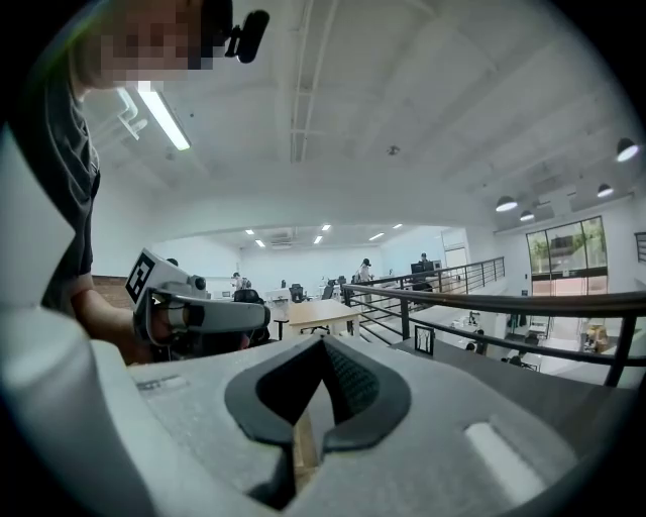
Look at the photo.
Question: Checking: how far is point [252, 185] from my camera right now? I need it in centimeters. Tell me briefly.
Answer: Its depth is about 238 cm.

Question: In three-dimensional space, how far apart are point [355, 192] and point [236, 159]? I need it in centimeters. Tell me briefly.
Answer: It's about 230 cm.

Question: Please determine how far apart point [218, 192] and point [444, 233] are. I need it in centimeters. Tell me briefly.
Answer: Estimated: 646 cm.

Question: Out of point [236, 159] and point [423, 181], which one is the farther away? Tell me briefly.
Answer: Point [423, 181] is the farther one.

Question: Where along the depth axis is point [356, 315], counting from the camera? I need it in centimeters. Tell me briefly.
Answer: Maybe 166 cm.

